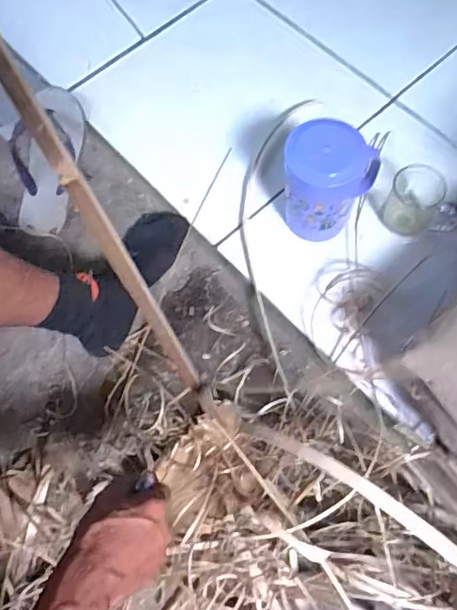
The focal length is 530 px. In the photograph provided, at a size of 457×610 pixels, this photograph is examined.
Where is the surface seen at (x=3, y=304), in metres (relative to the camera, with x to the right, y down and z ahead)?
(-0.249, -0.001, 0.591)

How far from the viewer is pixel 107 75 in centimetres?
89.4

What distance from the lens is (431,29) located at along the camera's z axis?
0.921 meters

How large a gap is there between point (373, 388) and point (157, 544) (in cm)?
33.7

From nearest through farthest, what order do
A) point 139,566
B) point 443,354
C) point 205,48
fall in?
point 139,566, point 443,354, point 205,48

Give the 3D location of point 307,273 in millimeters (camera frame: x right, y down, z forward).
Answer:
(114, -46, 757)

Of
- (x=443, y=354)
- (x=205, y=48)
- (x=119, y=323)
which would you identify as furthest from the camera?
(x=205, y=48)

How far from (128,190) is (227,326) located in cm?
28.3

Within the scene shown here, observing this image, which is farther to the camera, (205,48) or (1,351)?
(205,48)

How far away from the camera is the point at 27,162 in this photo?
2.905ft

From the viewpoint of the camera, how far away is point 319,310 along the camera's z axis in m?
0.730

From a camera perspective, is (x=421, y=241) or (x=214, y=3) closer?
(x=421, y=241)

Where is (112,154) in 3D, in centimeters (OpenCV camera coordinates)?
(-19.2, -24.8, 86.8)

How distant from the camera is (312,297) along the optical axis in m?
0.738

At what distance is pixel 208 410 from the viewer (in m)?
0.689

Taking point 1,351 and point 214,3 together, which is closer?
point 1,351

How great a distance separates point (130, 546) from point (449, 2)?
100.8 cm

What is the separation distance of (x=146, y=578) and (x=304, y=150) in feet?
1.609

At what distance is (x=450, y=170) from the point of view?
797 mm

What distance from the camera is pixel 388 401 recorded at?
0.676 m

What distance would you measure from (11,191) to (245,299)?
0.443 m

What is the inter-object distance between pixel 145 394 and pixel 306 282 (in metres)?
0.276

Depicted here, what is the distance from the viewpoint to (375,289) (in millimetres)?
714
